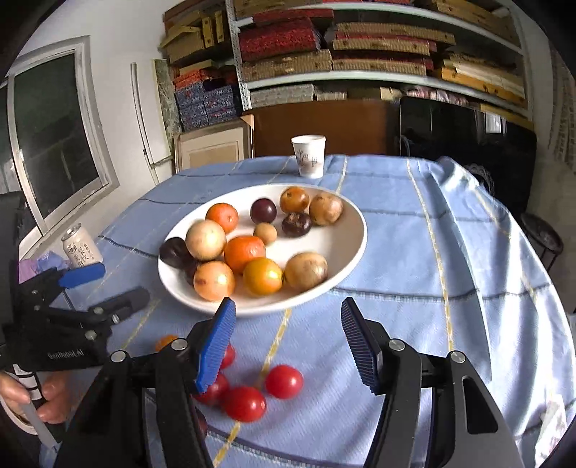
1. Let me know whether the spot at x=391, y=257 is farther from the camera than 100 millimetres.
yes
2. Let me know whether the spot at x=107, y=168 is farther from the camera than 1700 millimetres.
no
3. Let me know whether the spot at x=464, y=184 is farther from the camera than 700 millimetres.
no
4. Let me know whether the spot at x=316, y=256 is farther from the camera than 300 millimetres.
no
